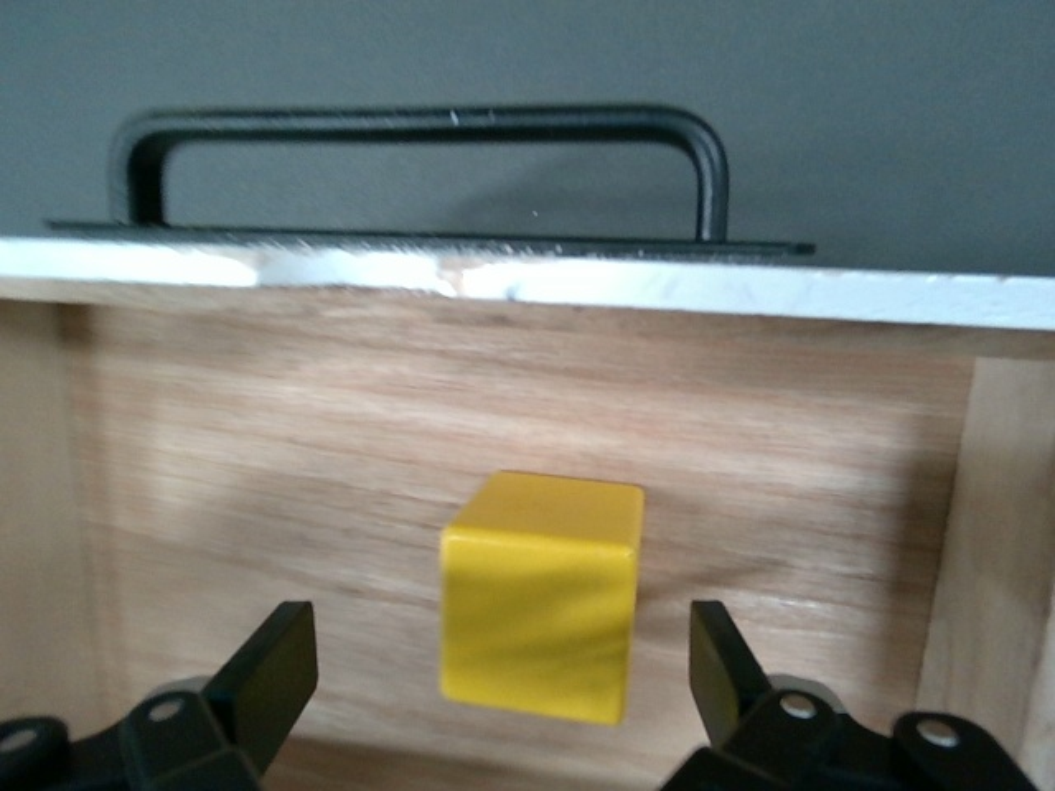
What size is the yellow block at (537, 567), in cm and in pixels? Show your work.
Actual size ≈ 6.4 cm
Edge pixels: (523, 712), (547, 476)
Size in the image = √((547 - 523)² + (712 - 476)²) = 237 px
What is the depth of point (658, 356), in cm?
18.5
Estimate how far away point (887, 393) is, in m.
0.176
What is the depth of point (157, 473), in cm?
22.7
